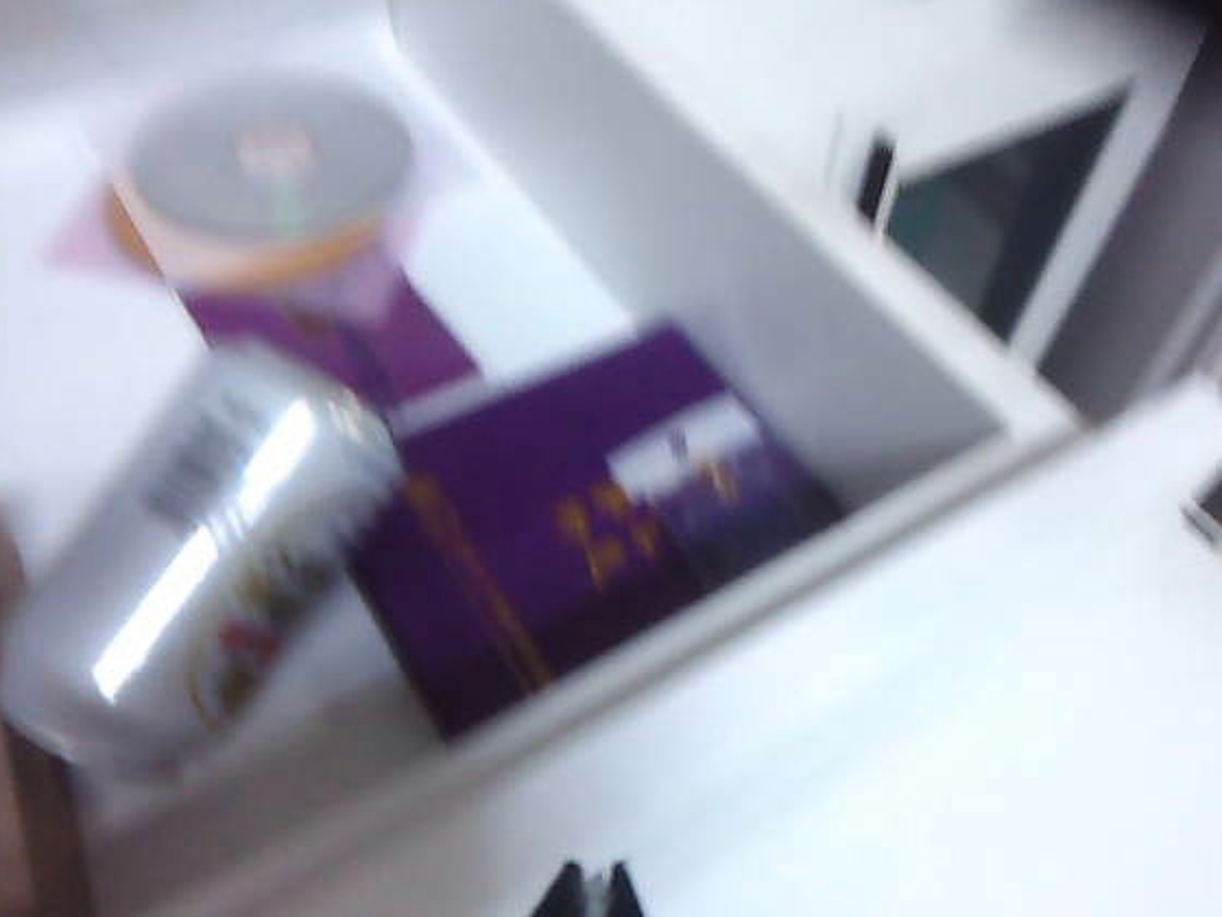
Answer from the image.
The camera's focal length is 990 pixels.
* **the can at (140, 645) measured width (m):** 0.059
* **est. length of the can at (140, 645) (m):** 0.116
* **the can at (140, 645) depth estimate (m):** 0.250
